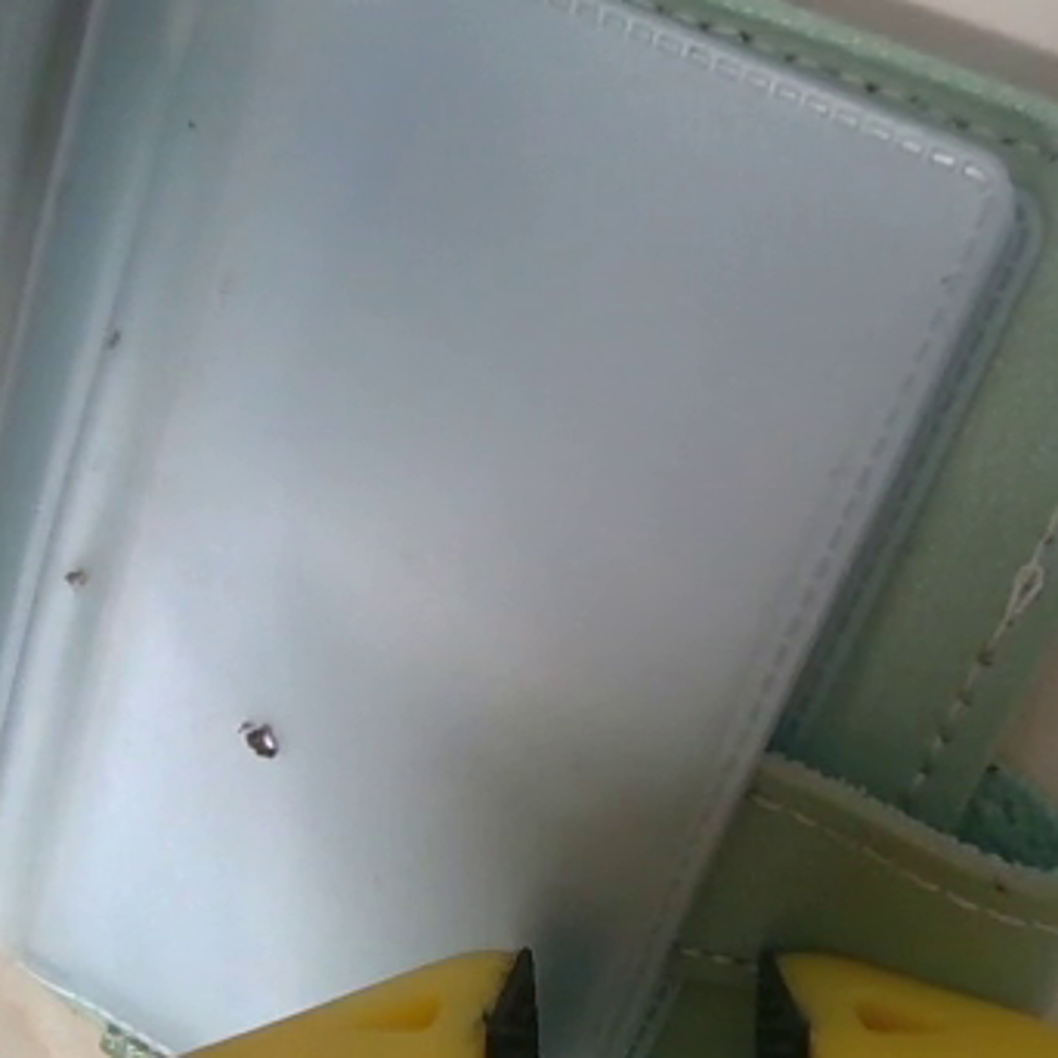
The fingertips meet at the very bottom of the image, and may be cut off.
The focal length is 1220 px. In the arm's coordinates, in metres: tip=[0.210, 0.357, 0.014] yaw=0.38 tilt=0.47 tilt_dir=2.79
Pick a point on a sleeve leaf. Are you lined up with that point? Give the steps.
Sleeve leaf: at (583, 477)
Where the gripper would land: (652, 1011)
Gap right in the picture ≈ -0.004 m
Gap up in the picture ≈ 0.041 m
Picture right, in the arm's axes = (cos(yaw), sin(yaw)) = (cos(0.38), sin(0.38)) = (0.929, 0.371)
Picture up, in the arm's axes = (-sin(yaw), cos(yaw)) = (-0.371, 0.929)
Move = gap right × picture right + gap up × picture up = -0.004 × (0.929, 0.371) + 0.041 × (-0.371, 0.929) = (-0.019, 0.037) m
Target = tip + move = (0.210, 0.357) + (-0.019, 0.037) = (0.191, 0.394) m
Distance to move = √((-0.019)² + 0.037²) = 0.042 m
Lined up (within 0.02 m)? 0.042 ≥ 0.02, so no
